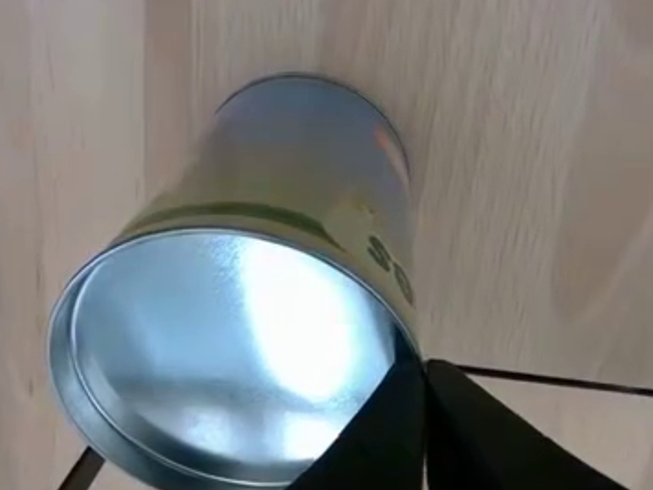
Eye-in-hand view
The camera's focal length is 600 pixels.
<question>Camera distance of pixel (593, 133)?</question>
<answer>Close to 0.184 m.</answer>
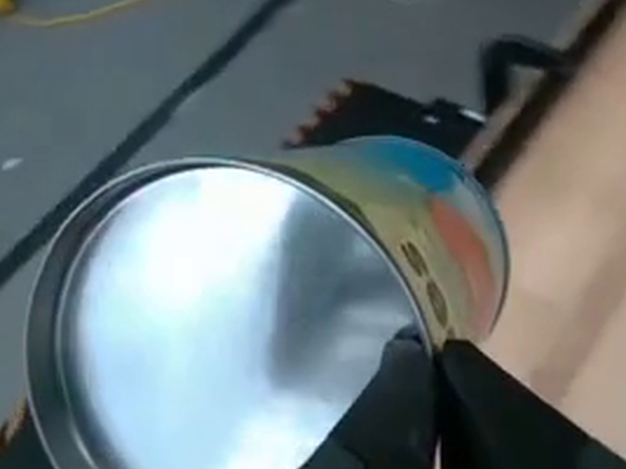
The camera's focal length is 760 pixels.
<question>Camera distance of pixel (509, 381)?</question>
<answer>Close to 0.090 m.</answer>
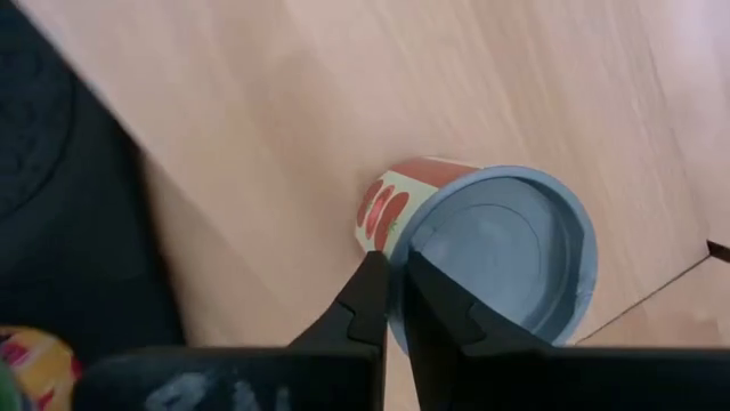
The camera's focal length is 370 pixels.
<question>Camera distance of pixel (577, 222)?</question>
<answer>Close to 0.110 m.</answer>
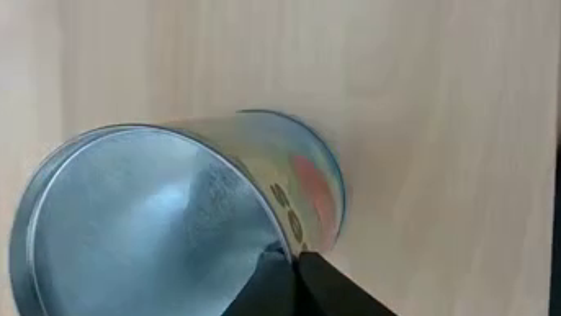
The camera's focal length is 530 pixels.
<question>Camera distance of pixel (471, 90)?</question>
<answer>Close to 0.196 m.</answer>
